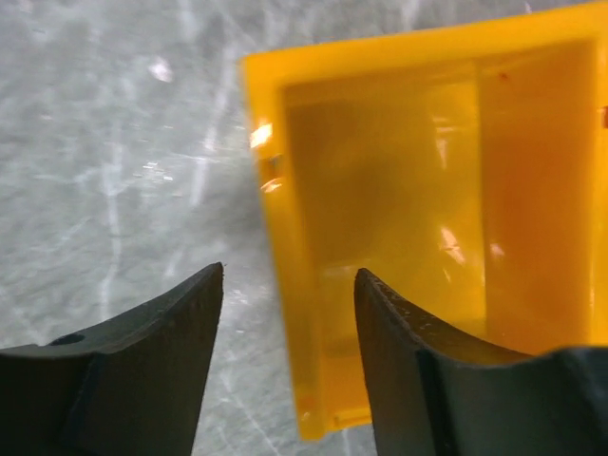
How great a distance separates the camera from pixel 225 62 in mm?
183

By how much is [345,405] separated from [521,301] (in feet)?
0.316

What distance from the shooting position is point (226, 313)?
21.5cm

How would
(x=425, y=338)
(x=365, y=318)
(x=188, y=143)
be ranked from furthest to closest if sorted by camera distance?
(x=188, y=143)
(x=365, y=318)
(x=425, y=338)

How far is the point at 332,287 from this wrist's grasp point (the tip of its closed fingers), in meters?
0.056

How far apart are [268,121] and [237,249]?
0.326ft

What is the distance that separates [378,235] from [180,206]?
0.107 m

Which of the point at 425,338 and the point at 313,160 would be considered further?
the point at 313,160

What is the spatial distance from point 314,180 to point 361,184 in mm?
24

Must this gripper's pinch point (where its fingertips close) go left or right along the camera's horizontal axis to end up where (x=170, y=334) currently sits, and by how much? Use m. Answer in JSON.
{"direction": "left", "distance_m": 0.027}

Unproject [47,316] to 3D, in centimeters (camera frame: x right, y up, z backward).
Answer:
(-14.8, -5.0, -21.2)

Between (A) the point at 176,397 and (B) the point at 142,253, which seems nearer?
(A) the point at 176,397

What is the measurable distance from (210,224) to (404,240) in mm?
104

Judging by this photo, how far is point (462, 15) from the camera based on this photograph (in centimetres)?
18.1

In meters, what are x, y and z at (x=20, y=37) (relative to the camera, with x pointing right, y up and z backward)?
(-0.137, 0.093, -0.179)

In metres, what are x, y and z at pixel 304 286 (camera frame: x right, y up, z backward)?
(0.001, -0.020, -0.135)

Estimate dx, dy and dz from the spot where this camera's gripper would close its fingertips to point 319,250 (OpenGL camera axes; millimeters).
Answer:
(15, 7, -45)

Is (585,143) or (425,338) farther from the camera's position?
(585,143)

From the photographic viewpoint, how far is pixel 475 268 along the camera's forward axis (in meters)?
0.197

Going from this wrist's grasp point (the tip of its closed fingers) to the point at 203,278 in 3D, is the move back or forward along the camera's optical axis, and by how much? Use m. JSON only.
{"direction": "back", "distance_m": 0.024}

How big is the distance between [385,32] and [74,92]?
0.158 m

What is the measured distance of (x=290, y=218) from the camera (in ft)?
0.419

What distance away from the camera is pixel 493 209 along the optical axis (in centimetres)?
18.2

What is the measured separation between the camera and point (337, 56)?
0.391 ft

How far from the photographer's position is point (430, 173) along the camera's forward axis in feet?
0.614

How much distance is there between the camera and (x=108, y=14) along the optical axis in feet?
0.581

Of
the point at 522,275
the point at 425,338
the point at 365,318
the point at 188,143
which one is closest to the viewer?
the point at 425,338
